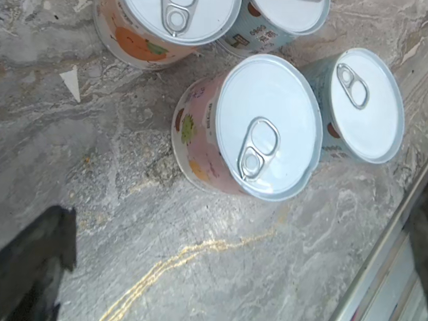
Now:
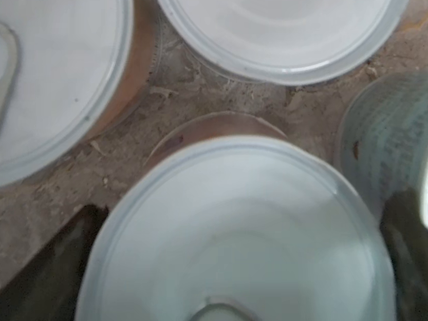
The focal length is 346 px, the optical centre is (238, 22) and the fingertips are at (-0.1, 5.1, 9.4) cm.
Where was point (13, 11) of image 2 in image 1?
out of view
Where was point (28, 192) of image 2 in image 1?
[118, 96]
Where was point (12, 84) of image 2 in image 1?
[195, 7]
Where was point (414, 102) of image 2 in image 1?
[319, 66]
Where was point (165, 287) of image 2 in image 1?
[240, 107]
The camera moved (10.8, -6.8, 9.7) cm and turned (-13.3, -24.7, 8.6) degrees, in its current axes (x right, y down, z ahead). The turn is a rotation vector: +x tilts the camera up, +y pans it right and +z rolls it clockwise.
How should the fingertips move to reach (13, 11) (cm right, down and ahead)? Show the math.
In image 1: out of view, so can't triangulate
Estimated depth ~ 8.6 cm
Right of the camera = (x - centre x) * depth / focal length = (13 - 238) * 8.6 / 346 = -5.6 cm
Down from the camera = (y - centre y) * depth / focal length = (11 - 22) * 8.6 / 346 = -0.3 cm
From the fingertips = (right, down, depth) - fingertips = (-5.6, -0.3, 8.6) - (-0.1, 5.1, 9.4) = (-5.5, -5.4, -0.8) cm
Would closing now pinch that exact spot? no
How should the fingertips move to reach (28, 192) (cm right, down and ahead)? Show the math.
In image 1: (118, 96)
Lens distortion: small
With the camera's turn undone = (118, 96) rotated by (13.3, 24.7, -8.6) degrees = (278, 17)
Parallax in x = 278 - 28 = 250 px
Pixels from centre = 278 - 238 = 40 px
Depth = (focal length * move right - pixels from centre * move ahead) / parallax = (346 * 10.8 - 40 * 9.7) / 250 = (3736.8 - 388) / 250 = 3348.8 / 250 = 13.4 cm
Right of the camera ~ -8.2 cm
Down from the camera ~ 6.1 cm
From the fingertips = (right, down, depth) - fingertips = (-8.2, 6.1, 13.4) - (-0.1, 5.1, 9.4) = (-8.1, 1.0, 4.0) cm
Would closing now pinch that exact spot? no
